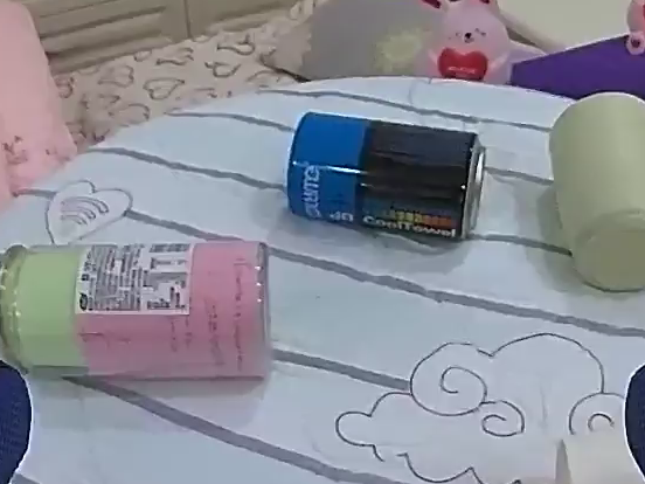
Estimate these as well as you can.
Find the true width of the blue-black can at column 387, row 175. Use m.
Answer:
About 0.062 m.
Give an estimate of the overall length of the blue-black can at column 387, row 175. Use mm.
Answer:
About 111 mm.
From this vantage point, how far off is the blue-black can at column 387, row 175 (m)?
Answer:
About 0.406 m.
